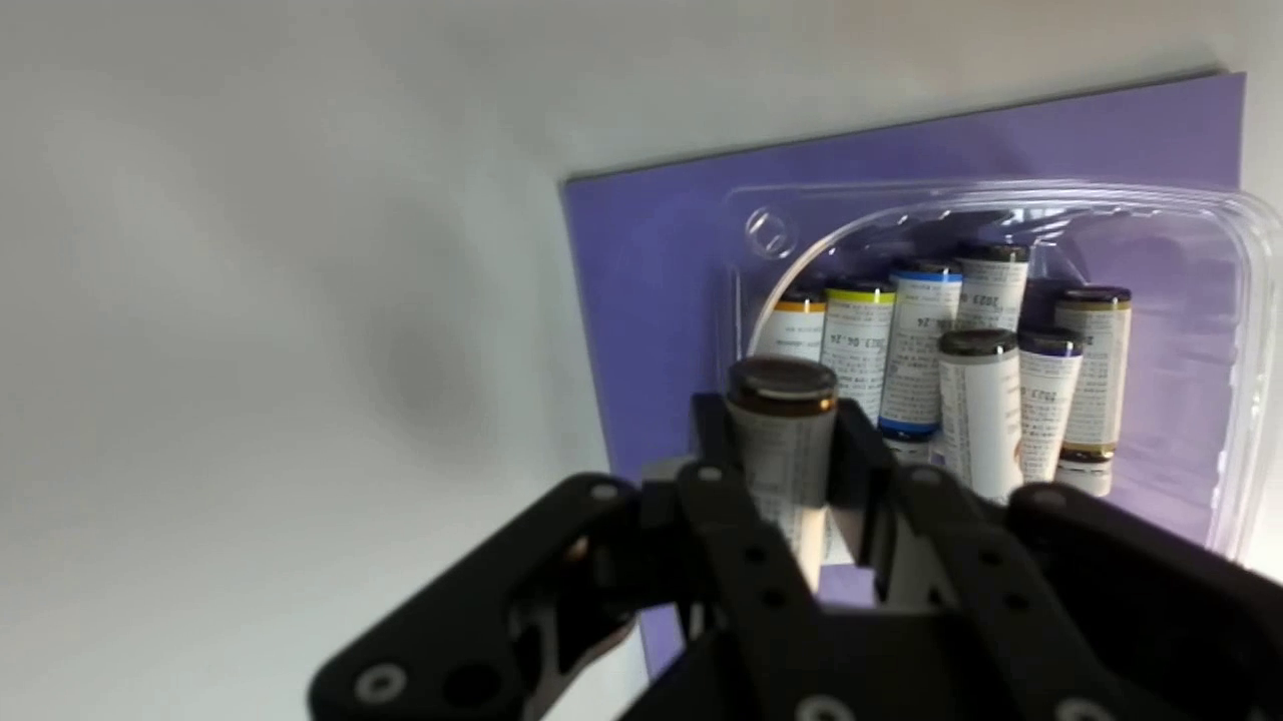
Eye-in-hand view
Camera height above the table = 25.5 centimetres
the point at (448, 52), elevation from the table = 0.0 centimetres
